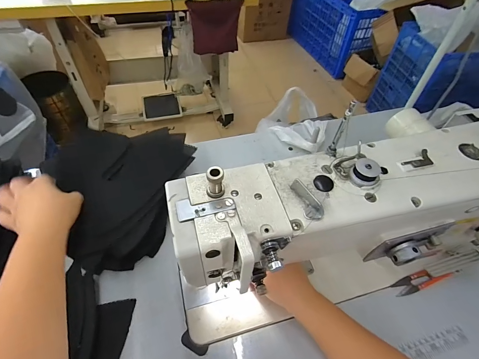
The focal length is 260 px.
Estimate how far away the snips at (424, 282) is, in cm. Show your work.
Endpoints: (397, 296), (454, 272)
Actual span ≈ 10.3 cm
Span in the image = √((454 - 397)² + (296 - 272)²) = 62 px
Distance = focal length · actual span / span in the image = 260 · 10.3 / 62 = 43.2 cm
